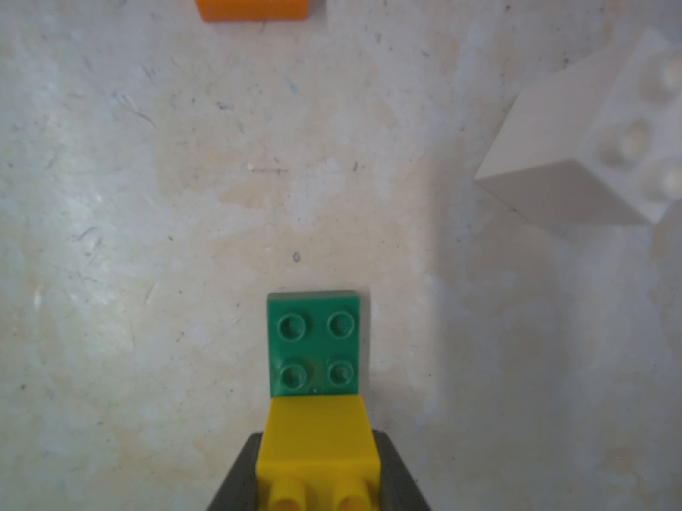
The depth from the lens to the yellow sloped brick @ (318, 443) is 7.7 centimeters.
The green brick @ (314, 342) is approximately 3.0 centimeters in width.
